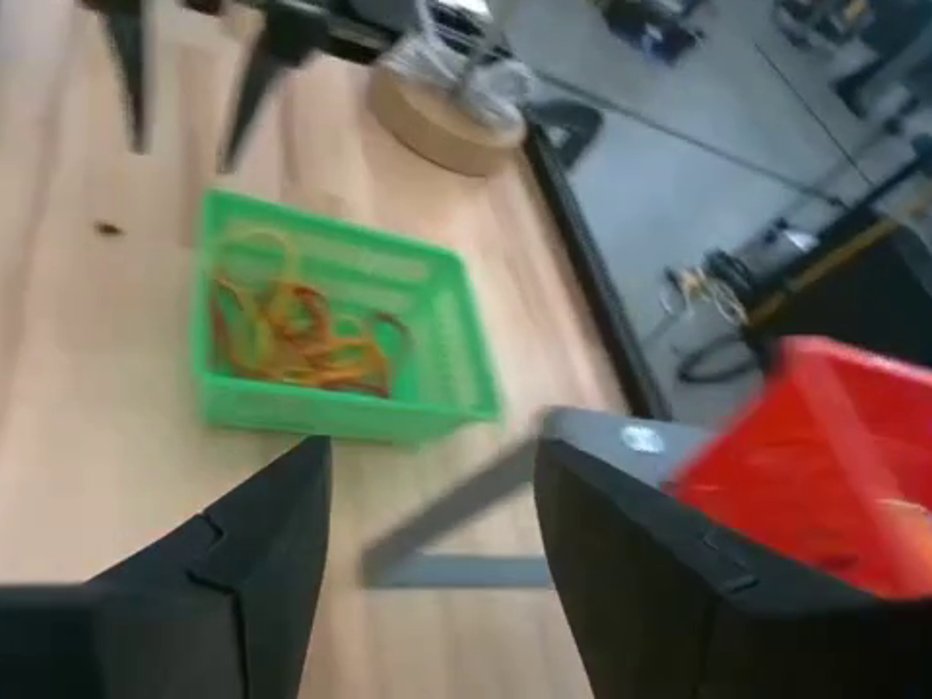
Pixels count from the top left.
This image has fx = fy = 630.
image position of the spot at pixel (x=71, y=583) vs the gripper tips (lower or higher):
Lower.
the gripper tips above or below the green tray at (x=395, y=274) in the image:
Below.
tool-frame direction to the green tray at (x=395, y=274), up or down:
Down.
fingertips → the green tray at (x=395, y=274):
271 millimeters.
